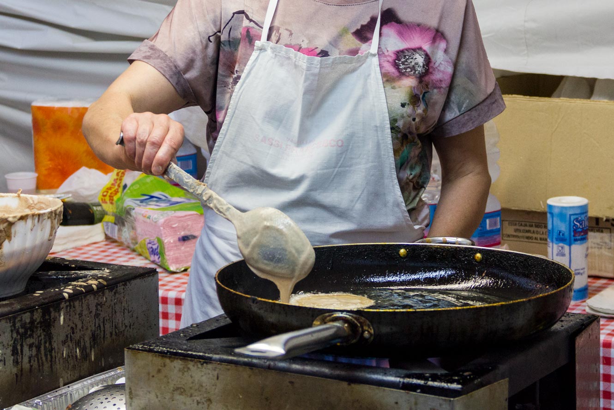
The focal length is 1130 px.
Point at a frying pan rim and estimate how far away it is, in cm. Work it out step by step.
Pixel: (399, 311)
Edge pixels: (217, 284), (573, 279)
Size in the image = √((573 - 217)² + (284 - 279)²) = 356 px
True size ≈ 42.4 cm
Depth = focal length · true size / size in the image = 1130 · 42.4 / 356 = 134.6 cm
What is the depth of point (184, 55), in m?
1.817
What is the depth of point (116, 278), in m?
1.597
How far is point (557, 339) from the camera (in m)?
1.371
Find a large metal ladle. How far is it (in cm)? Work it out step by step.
Pixel: (257, 235)
Edge pixels: (121, 132), (307, 274)
Size in the image = √((307 - 121)² + (274 - 132)²) = 234 px
True size ≈ 29.8 cm
Depth = focal length · true size / size in the image = 1130 · 29.8 / 234 = 143.9 cm
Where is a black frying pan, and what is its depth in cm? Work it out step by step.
Pixel: (405, 297)
Edge pixels: (223, 307), (571, 290)
Size in the image = √((571 - 223)² + (307 - 290)²) = 348 px
True size ≈ 45.0 cm
Depth = focal length · true size / size in the image = 1130 · 45.0 / 348 = 146.1 cm
